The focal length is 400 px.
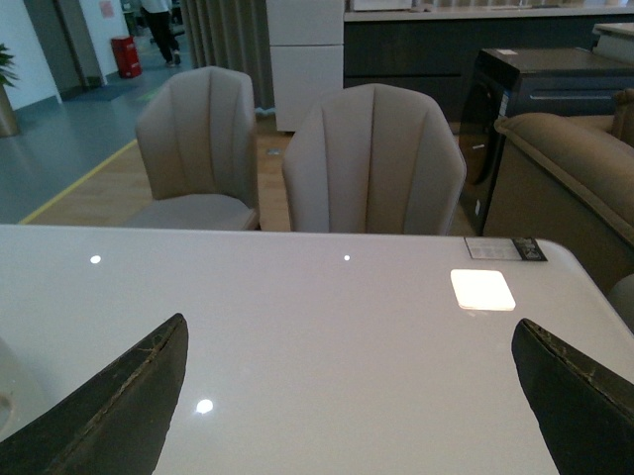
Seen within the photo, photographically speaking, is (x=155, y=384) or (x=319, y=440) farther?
(x=319, y=440)

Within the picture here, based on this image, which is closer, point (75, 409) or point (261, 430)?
point (75, 409)

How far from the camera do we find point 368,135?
3.330 feet

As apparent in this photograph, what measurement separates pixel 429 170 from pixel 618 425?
0.96 meters

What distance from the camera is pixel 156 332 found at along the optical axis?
0.292ft

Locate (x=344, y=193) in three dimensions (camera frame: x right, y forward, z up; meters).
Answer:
(0.071, 1.049, 0.130)

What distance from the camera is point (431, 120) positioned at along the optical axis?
0.98 meters

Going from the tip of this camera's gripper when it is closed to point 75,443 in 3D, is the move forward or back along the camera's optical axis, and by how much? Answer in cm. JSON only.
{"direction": "back", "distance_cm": 3.9}

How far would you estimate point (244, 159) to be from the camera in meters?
1.32

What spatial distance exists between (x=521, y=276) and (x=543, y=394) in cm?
70.8

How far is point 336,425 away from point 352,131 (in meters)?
0.74

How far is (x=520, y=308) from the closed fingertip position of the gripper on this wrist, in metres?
0.64

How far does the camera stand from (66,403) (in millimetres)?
69

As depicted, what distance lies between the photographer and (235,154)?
1.33 meters

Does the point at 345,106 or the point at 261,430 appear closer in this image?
the point at 261,430

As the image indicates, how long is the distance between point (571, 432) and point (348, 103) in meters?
1.00

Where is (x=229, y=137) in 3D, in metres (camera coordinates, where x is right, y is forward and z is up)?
(-0.294, 1.314, 0.352)

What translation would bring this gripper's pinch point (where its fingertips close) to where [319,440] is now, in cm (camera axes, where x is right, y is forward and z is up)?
(-0.5, 34.8, -20.5)

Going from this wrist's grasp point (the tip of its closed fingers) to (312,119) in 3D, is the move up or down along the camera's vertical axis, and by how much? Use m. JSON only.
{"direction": "up", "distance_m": 0.332}

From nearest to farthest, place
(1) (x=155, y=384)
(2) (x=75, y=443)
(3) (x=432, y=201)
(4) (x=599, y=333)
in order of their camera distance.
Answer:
1. (2) (x=75, y=443)
2. (1) (x=155, y=384)
3. (4) (x=599, y=333)
4. (3) (x=432, y=201)

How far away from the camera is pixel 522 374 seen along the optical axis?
3.86 inches

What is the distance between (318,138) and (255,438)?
2.427 ft

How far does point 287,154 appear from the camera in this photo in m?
0.98

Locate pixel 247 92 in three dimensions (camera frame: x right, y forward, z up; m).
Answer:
(-0.225, 1.260, 0.481)

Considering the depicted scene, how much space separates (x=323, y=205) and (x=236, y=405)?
0.65 metres

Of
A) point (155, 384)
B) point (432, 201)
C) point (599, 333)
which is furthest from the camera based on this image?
point (432, 201)

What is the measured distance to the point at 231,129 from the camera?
129.8 cm
